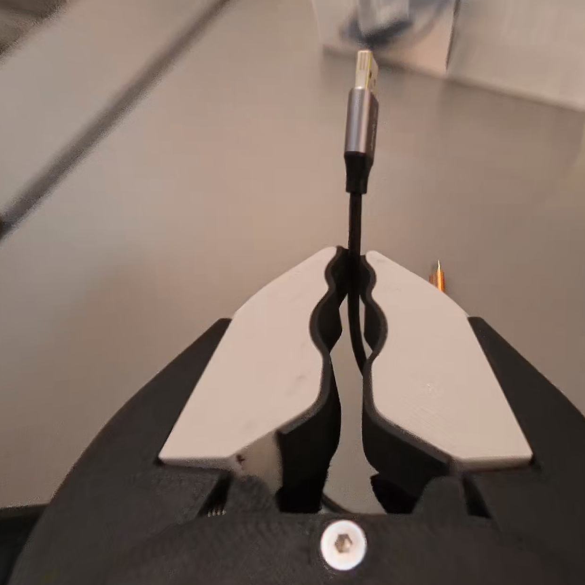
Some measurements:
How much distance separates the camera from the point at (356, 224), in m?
0.13 m
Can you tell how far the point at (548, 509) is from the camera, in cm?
5 cm
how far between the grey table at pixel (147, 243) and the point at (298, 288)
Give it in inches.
10 in
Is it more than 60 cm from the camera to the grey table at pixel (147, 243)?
no
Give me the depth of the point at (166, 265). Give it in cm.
31 cm
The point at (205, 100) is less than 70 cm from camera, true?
yes
